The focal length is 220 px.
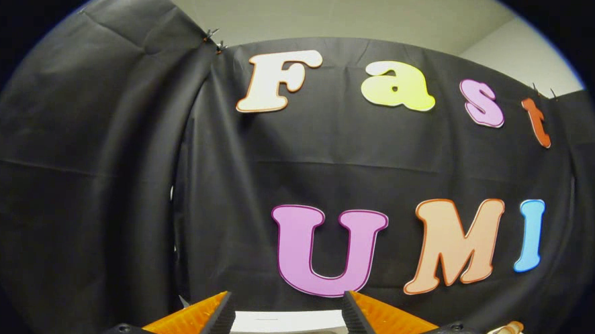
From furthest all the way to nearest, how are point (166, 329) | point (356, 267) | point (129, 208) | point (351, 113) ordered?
point (351, 113)
point (356, 267)
point (129, 208)
point (166, 329)

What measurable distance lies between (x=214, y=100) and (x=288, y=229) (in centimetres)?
55.3

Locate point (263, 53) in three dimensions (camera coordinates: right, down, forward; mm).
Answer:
(-133, -546, 781)

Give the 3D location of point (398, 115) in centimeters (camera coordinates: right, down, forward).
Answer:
(28.8, -17.6, 55.7)

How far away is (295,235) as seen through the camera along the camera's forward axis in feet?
1.73

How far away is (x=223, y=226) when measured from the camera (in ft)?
1.82

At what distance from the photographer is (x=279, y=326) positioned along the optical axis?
0.612 feet

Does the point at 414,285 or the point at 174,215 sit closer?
the point at 414,285

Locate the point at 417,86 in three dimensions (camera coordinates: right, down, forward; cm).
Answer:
(38.0, -30.8, 57.2)

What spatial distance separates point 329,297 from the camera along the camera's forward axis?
46.6cm

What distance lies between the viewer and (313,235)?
0.52 metres

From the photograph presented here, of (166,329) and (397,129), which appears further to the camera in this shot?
(397,129)

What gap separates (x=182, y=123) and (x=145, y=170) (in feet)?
0.71

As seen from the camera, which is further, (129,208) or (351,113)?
(351,113)

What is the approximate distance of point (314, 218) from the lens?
0.53 m

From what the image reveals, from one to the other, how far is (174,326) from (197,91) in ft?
2.58

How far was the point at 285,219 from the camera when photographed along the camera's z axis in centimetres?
54.3

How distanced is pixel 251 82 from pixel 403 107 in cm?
52.5

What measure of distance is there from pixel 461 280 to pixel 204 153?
867 millimetres

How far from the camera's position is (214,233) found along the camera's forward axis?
0.54 m

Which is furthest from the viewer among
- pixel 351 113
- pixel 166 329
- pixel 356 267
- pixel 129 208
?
pixel 351 113

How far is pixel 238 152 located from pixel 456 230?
2.159ft

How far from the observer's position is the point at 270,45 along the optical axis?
791 mm
